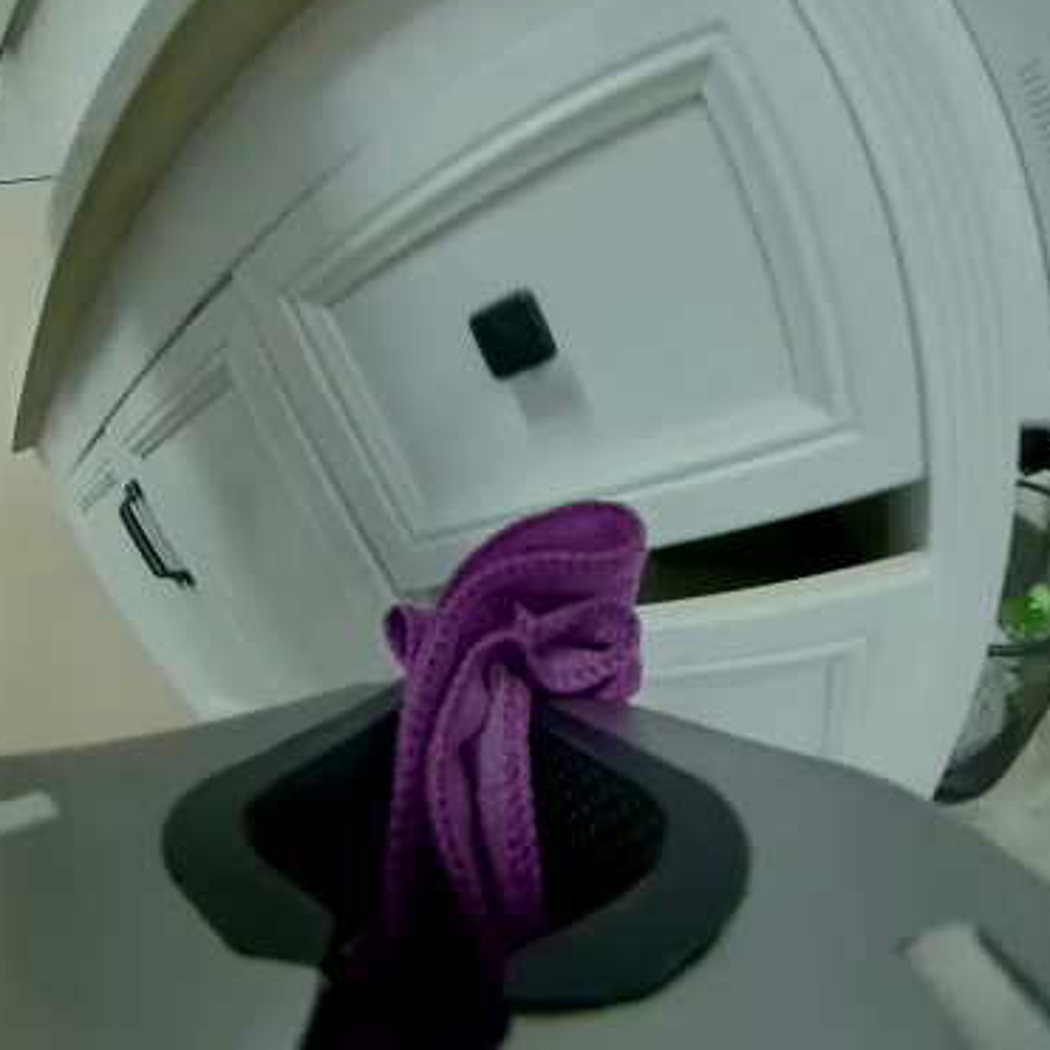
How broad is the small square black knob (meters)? 0.028 m
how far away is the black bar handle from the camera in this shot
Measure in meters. 0.388 m
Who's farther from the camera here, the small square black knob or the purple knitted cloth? the small square black knob
